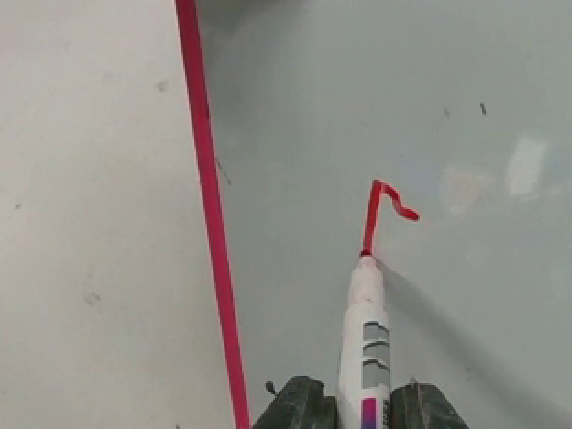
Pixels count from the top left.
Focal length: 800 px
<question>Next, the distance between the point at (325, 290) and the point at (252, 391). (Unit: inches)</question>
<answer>2.2 inches</answer>
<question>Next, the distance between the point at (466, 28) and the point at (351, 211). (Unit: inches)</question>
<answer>2.2 inches</answer>
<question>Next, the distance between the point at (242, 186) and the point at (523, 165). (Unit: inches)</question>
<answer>3.2 inches</answer>
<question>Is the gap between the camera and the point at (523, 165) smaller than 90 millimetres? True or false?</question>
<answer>false</answer>
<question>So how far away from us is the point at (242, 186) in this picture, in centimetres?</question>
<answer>21.6 centimetres</answer>
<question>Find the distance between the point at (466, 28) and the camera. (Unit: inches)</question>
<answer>6.2 inches</answer>
